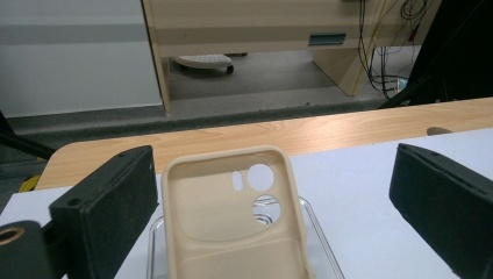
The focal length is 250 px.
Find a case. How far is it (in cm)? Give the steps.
Pixel: (229, 223)
Opposite edges: (165, 221), (300, 211)
Size in pixels = √((300 - 165)² + (221 - 211)²) = 135 px
Actual size ≈ 8.2 cm
Distance from the camera = focal length × actual size / size in pixels = 250 × 8.2 / 135 = 15.2 cm
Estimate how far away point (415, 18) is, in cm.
141.3
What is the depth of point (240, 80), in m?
1.77
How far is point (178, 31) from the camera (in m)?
1.19
